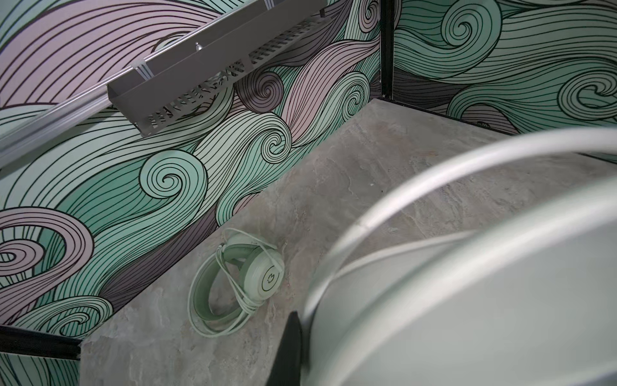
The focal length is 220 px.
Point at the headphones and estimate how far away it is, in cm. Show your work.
Position in the image: (245, 251)
Edge pixels: (202, 335), (263, 239)
Apparent size = √((263 - 202)² + (335 - 239)²) = 114 px
Real size ≈ 23.9 cm
Depth = focal length · real size / apparent size = 220 · 23.9 / 114 = 46.1 cm
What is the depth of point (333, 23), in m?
0.60
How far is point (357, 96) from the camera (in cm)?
78.5
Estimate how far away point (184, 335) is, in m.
0.48
